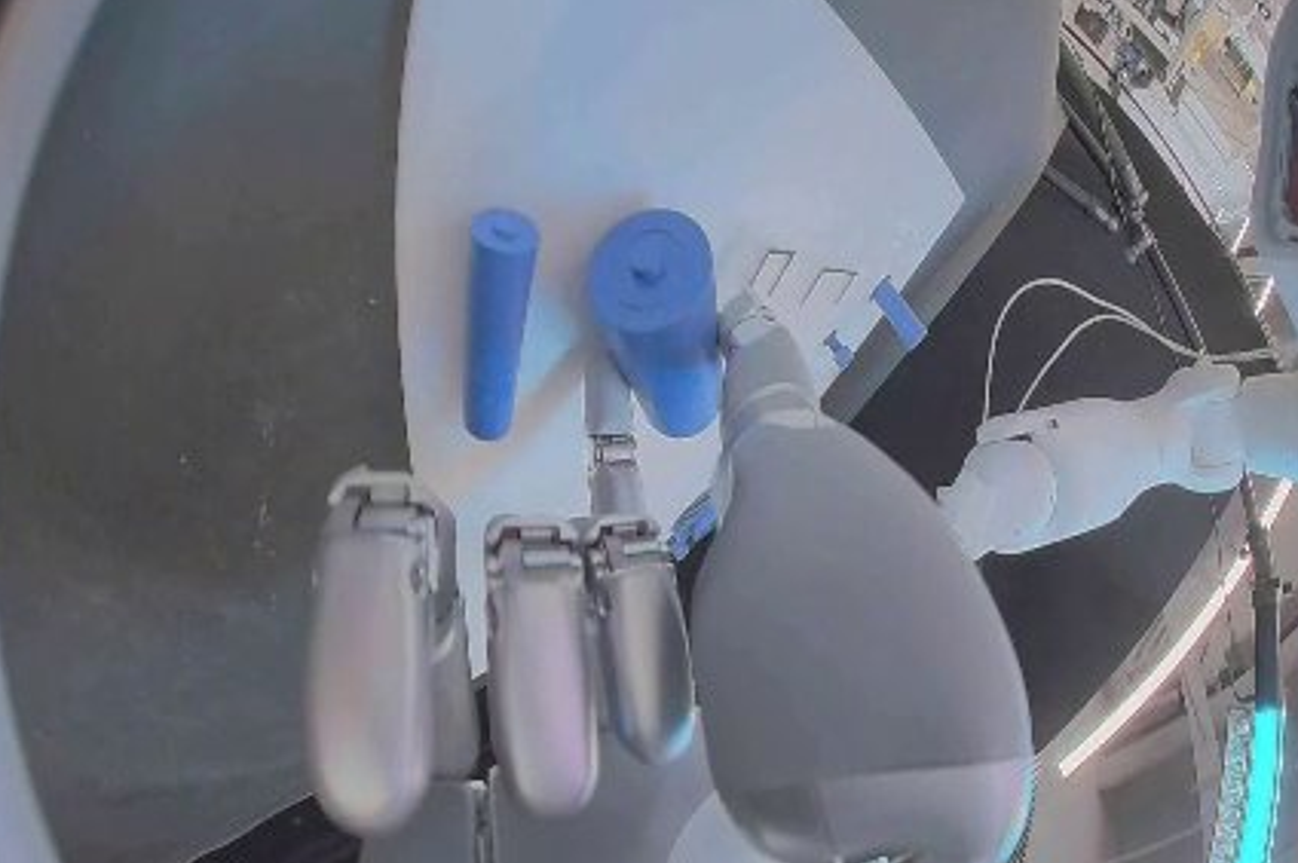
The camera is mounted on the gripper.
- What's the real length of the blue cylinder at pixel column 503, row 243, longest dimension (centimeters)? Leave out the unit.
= 4.9
